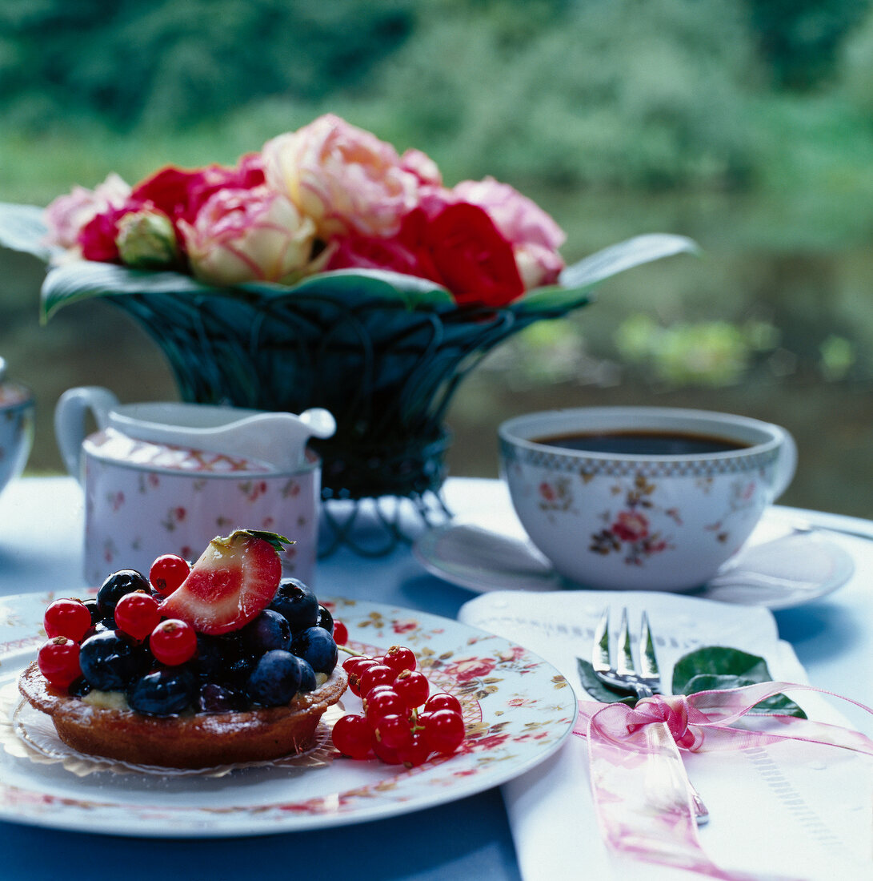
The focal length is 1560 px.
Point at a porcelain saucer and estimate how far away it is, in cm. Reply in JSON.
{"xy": [737, 582], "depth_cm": 59.0}
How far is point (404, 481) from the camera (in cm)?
64.0
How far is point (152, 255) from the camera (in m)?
0.589
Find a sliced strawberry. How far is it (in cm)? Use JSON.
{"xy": [229, 582], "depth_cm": 42.7}
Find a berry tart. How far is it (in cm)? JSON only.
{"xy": [190, 661], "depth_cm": 42.0}
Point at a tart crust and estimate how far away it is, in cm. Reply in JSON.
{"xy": [182, 730], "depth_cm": 40.8}
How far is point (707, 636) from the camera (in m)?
0.522
